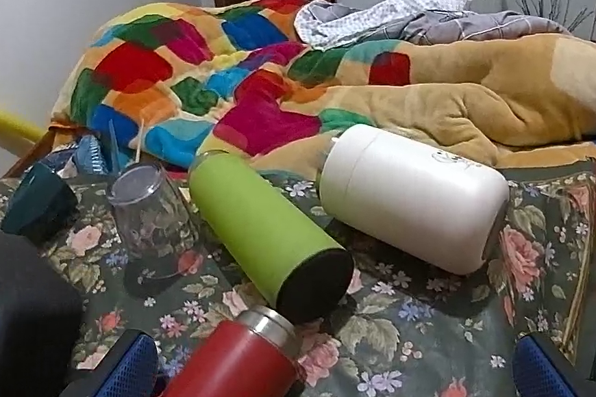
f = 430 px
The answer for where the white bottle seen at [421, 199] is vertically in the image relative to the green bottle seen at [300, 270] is up.
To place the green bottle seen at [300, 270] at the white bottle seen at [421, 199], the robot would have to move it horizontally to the right in the image.
